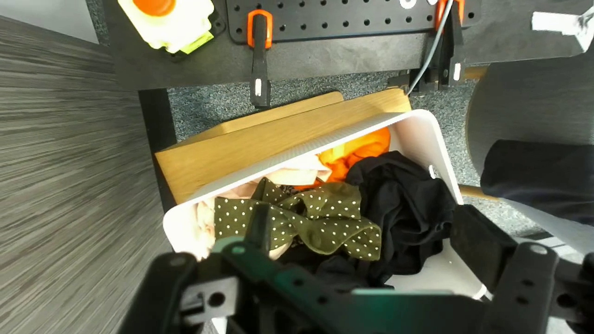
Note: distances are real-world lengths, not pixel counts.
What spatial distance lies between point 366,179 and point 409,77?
161mm

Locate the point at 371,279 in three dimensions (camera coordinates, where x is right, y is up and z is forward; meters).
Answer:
(0.121, -0.184, 0.570)

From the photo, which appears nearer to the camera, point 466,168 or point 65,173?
point 65,173

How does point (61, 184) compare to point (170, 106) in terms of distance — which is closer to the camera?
point (61, 184)

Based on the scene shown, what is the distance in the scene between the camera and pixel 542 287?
89mm

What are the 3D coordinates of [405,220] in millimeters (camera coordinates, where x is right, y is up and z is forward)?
(165, -79, 525)

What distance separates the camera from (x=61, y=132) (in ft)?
1.972

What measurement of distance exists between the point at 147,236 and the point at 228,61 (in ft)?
2.140

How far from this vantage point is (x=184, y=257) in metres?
0.109

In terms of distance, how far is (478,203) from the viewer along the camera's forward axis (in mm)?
1360

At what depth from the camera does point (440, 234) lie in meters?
0.516

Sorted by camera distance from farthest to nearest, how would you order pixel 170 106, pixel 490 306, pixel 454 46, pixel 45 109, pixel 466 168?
pixel 466 168 → pixel 170 106 → pixel 45 109 → pixel 454 46 → pixel 490 306

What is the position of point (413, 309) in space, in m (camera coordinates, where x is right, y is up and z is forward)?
(0.030, -0.037, 0.090)

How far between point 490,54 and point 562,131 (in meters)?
0.228

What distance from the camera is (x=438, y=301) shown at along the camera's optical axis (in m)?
0.093

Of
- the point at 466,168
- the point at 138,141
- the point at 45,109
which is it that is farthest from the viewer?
the point at 466,168

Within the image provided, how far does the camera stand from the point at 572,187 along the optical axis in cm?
50.2

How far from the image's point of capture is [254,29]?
0.384m

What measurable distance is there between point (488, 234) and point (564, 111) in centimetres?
56.2

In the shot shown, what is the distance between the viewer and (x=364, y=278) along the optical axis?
0.560 metres

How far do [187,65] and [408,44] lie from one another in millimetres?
269

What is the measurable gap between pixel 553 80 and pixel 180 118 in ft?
3.415

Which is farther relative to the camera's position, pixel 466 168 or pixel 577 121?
pixel 466 168
